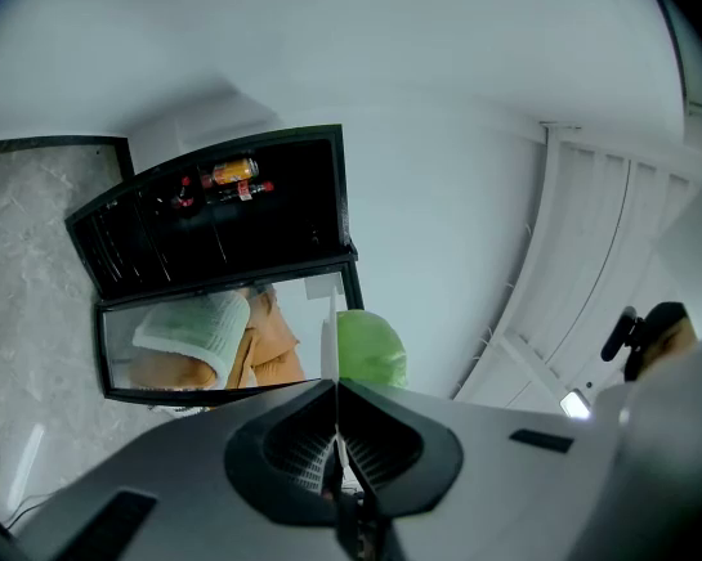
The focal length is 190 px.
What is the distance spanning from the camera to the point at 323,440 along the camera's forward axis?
8.6 centimetres

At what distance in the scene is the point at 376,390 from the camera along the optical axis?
3.33 inches

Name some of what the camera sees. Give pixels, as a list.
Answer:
- plate [332, 336]
- cabbage [374, 351]

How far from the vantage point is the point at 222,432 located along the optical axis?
4.2 cm

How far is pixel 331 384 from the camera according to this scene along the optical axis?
0.096 m

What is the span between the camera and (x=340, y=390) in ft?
0.314

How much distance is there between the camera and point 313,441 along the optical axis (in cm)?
7.6

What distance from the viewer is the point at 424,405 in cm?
6.7

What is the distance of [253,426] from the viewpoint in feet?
0.161
